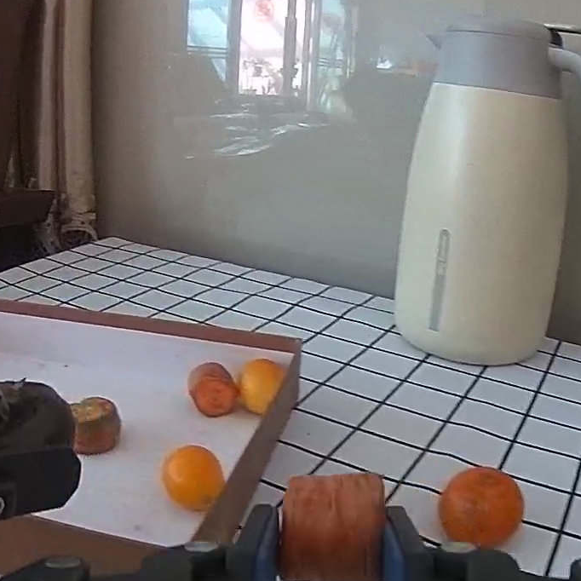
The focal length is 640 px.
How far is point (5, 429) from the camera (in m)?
0.164
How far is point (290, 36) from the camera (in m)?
0.620
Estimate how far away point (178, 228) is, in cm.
78.0
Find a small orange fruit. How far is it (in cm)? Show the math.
Pixel: (479, 505)
Opposite edges: (438, 506), (523, 506)
Size in the image = 523 - 438 = 85 px
Actual size ≈ 4.2 cm
Distance from the camera = focal length · actual size / size in the image = 640 · 4.2 / 85 = 31.6 cm
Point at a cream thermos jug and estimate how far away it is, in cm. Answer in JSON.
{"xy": [488, 163], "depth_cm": 44.0}
